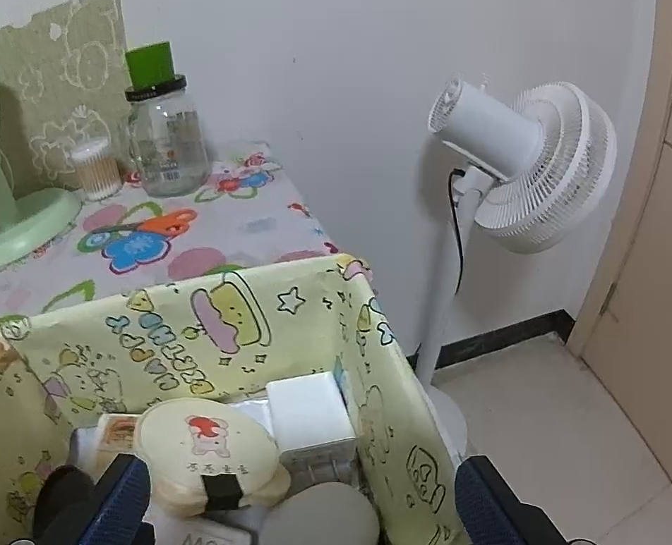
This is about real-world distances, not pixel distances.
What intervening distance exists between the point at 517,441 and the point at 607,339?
41.5 centimetres

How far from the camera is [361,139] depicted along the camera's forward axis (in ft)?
2.290

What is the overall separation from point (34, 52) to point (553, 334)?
149.1cm

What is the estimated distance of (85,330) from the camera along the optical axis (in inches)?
7.29

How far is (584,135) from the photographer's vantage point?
1.602ft

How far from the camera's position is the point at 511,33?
64.9 centimetres

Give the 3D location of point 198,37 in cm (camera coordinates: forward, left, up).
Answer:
(52.1, 17.9, 33.6)

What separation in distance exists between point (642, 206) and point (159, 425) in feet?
3.633

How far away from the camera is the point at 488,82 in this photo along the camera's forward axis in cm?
69.9

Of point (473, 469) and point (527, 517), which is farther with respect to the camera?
point (473, 469)

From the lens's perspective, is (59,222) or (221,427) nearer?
(221,427)

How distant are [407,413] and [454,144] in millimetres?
528

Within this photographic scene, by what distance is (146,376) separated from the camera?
208mm

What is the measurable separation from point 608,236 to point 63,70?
122.5 cm

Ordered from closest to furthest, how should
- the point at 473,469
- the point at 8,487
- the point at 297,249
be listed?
the point at 473,469 → the point at 8,487 → the point at 297,249

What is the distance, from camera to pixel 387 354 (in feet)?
0.524

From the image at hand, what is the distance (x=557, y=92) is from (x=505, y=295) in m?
0.622

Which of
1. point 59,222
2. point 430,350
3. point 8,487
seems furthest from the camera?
point 430,350

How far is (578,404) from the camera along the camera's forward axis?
1.074 m

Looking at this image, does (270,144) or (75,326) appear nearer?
(75,326)

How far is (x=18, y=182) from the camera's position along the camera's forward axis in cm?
52.0

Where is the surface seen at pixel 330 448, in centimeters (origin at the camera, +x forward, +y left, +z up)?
(19.9, 0.2, -8.5)

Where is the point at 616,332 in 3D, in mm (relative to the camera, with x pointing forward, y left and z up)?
(1037, -795, -133)
